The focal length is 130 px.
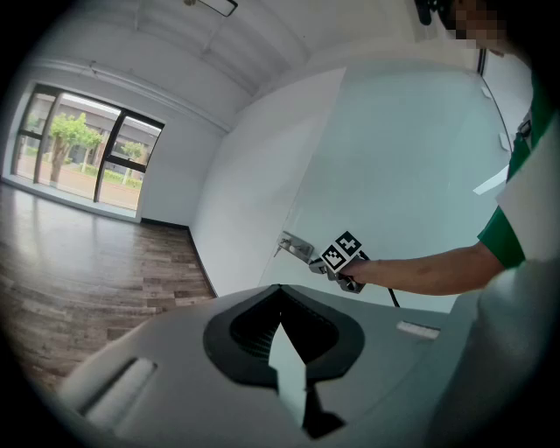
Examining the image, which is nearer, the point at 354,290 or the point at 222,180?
the point at 354,290

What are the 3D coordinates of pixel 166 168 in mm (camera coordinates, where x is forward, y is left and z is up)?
(1653, 1838, 838)

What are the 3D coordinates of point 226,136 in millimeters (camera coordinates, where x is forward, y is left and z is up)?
(2007, 966, 1474)

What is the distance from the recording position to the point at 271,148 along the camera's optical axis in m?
1.055

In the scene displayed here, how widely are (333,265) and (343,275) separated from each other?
4.9 centimetres

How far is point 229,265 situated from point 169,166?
1.950m

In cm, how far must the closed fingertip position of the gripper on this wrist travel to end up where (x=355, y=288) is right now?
28.7

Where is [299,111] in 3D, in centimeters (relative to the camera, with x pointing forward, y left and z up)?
(94.8, -16.1, 94.3)

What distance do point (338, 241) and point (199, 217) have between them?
208.5cm

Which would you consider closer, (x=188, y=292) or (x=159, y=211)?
(x=188, y=292)

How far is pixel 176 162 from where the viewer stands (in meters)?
1.728

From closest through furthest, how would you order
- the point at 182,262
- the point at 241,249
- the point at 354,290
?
the point at 354,290 → the point at 241,249 → the point at 182,262

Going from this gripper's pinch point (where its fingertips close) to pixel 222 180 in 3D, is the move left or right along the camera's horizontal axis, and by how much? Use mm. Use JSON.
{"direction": "left", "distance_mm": 750}

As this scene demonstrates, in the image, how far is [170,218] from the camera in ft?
6.247

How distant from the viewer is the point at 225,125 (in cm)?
187.2

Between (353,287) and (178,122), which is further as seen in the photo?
(178,122)

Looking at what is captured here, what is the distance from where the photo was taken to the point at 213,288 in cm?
117.4

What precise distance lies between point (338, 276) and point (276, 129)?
128.0 cm

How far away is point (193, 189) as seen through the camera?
2.044 meters

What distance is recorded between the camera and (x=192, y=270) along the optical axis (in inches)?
53.75

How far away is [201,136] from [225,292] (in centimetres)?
239.9

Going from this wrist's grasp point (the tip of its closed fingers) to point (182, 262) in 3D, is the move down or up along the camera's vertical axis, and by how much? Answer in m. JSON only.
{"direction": "down", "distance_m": 0.473}

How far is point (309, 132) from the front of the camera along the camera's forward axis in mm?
821

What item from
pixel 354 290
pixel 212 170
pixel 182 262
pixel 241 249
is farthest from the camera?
pixel 212 170

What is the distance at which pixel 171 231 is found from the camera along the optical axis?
6.153ft

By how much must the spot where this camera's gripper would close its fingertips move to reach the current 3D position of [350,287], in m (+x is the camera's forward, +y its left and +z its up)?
(0.192, -0.174, -0.123)

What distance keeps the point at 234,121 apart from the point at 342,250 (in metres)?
2.708
